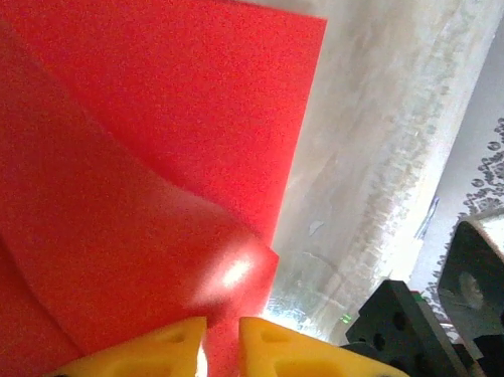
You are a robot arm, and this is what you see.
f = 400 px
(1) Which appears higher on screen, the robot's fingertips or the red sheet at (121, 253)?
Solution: the red sheet at (121, 253)
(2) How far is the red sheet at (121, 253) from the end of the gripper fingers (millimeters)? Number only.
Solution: 39
